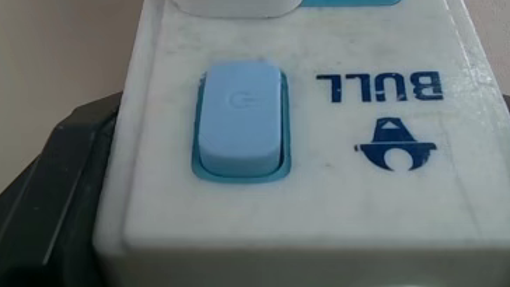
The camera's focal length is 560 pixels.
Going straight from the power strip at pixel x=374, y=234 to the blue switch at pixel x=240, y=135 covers 0.8 inches.
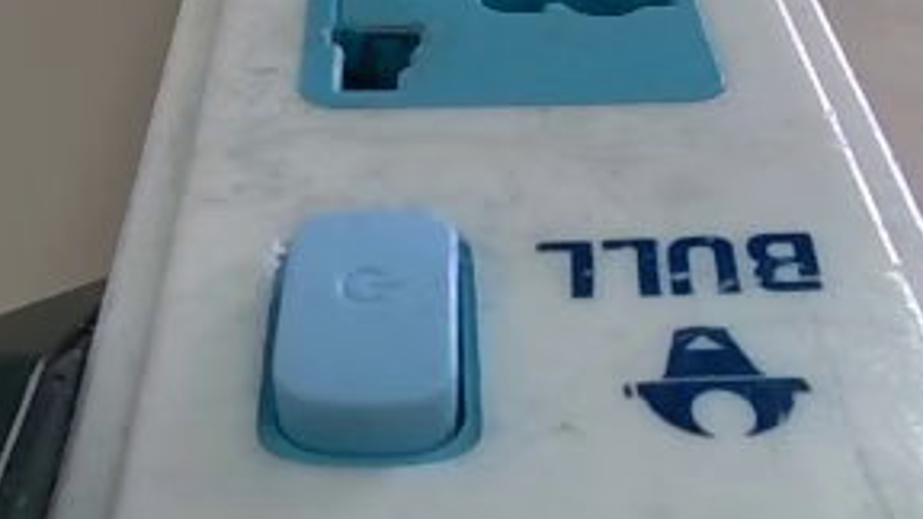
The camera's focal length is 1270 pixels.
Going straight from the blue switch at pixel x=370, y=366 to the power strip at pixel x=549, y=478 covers 0.5 inches.
